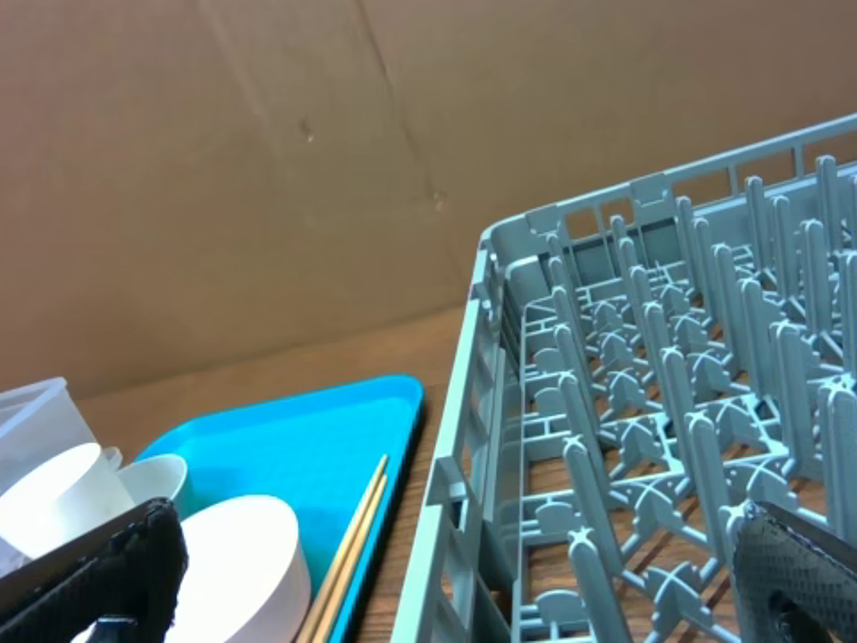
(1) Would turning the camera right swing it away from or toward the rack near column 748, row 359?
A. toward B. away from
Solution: A
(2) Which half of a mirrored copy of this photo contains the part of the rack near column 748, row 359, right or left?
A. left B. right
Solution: A
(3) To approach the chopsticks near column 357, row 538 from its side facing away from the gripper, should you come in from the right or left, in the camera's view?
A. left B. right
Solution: A
